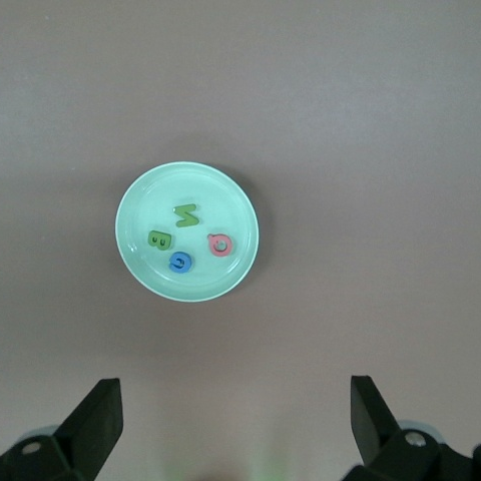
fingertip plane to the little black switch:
Little black switch not visible
fingertip-to-green plate near (140, 210) lateral offset:
Left by 6.1 inches
